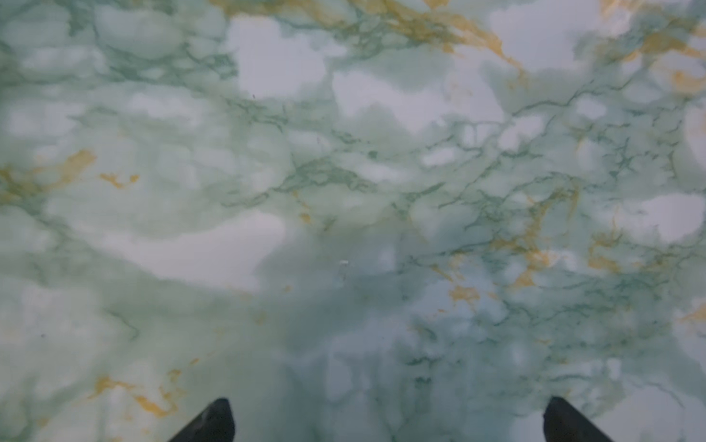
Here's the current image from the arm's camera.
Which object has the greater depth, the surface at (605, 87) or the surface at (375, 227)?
the surface at (605, 87)
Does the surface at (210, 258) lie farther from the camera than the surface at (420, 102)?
no
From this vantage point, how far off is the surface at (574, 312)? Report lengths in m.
~0.135 m
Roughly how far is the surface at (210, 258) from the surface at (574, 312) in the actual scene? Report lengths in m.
~0.158 m
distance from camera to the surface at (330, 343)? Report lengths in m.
~0.126 m
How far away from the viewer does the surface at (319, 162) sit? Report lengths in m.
~0.145 m
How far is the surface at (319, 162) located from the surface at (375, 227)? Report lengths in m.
~0.037 m
